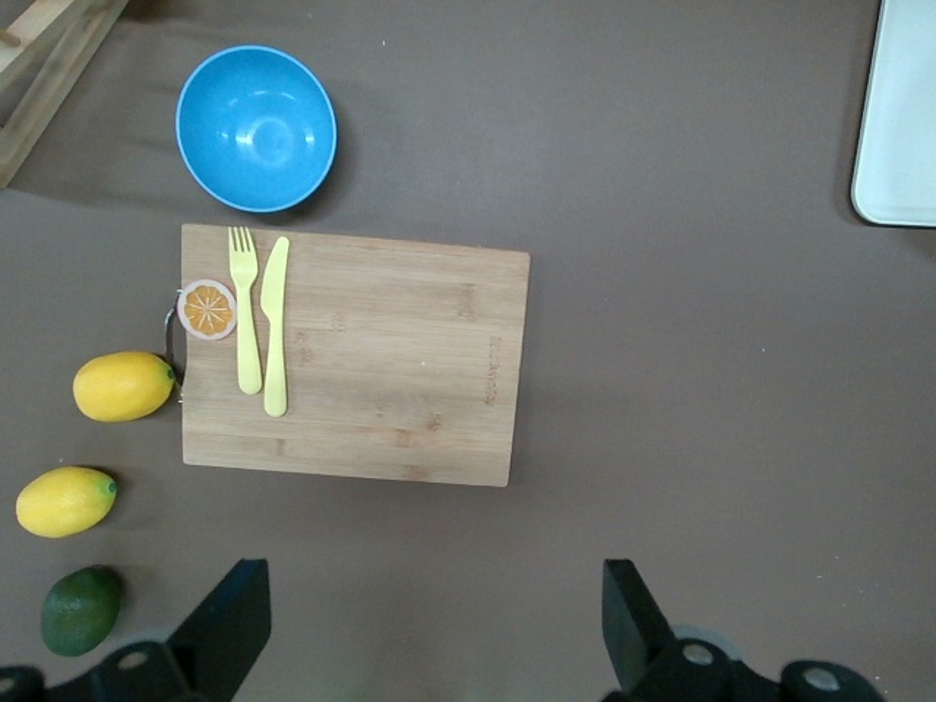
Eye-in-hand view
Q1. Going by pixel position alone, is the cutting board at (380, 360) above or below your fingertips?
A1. above

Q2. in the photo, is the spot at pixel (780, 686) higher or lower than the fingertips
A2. lower

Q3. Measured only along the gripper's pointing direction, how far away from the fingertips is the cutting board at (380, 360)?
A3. roughly 0.394 meters

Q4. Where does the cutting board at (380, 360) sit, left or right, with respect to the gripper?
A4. left

